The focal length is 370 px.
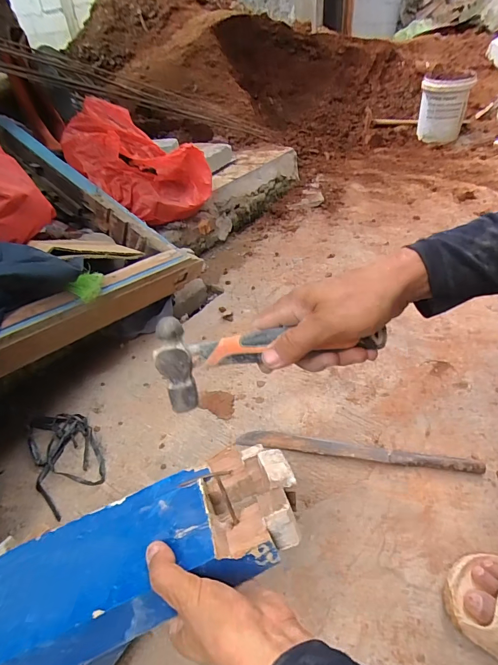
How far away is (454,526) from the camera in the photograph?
1.858 ft

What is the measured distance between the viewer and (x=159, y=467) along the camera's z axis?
27.07 inches

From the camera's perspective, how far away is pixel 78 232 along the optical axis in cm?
105.6

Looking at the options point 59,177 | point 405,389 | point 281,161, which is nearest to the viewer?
point 405,389

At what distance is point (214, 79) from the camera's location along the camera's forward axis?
2119mm

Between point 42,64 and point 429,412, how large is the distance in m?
1.435

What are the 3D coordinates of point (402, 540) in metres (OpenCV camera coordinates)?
(0.229, 0.309, 0.555)

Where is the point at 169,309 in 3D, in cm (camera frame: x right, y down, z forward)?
(-22.5, -6.6, 104.9)

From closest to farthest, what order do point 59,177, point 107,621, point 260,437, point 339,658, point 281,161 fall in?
point 339,658
point 107,621
point 260,437
point 59,177
point 281,161

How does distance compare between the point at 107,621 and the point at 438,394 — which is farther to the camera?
the point at 438,394

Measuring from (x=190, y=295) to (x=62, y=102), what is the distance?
0.749 meters

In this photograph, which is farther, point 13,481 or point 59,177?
point 59,177

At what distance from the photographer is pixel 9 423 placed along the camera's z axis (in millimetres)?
795

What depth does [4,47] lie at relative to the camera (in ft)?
3.473

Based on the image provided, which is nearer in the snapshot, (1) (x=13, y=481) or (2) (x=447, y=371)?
(1) (x=13, y=481)

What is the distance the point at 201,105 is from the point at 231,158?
0.544 metres

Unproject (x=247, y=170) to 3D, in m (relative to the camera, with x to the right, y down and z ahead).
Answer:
(-0.007, -0.716, 1.645)

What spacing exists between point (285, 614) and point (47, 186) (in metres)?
1.221

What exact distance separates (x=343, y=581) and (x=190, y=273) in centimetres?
76.8

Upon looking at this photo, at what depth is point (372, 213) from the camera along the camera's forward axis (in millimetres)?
1669

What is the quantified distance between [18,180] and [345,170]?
1947 mm

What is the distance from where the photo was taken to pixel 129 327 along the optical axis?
0.996 metres

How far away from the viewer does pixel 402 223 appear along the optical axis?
156.9 cm
